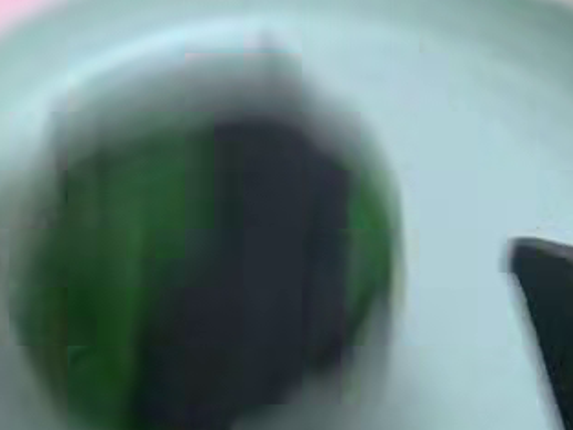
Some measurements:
**Question:** Distance of pixel <551, 24> relative to pixel <44, 11>?
A: 0.081 m
B: 0.031 m
C: 0.132 m
D: 0.050 m
**Answer:** C

**Question:** Which would the camera see as farther away: pixel <315, 355> or pixel <497, 50>?
A: pixel <497, 50>
B: pixel <315, 355>
**Answer:** A

**Question:** Please report the distance between the lens and pixel <44, 11>.
A: 0.192 m
B: 0.414 m
**Answer:** A

**Question:** How far from the camera would you say pixel <486, 33> is?
A: 0.198 m
B: 0.121 m
**Answer:** A

**Question:** Find the distance between pixel <442, 127> and the camera.
A: 0.126 m
B: 0.185 m
C: 0.271 m
**Answer:** B

**Question:** What distance is pixel <405, 55> from the camera at?
A: 0.319 m
B: 0.198 m
**Answer:** B

**Question:** Estimate how far from the lens pixel <551, 24> is.
A: 0.959 m
B: 0.323 m
C: 0.187 m
D: 0.556 m
**Answer:** C

